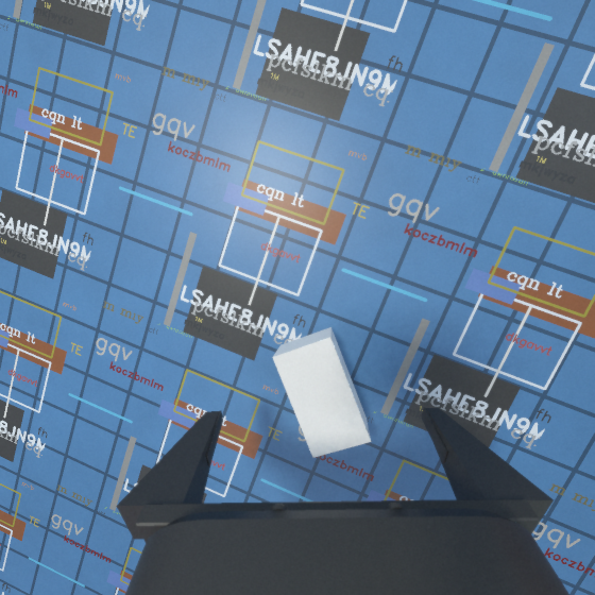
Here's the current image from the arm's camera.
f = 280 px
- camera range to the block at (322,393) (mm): 150
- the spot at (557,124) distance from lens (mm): 142
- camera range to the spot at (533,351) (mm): 156
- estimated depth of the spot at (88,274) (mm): 187
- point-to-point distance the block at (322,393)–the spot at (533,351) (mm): 122
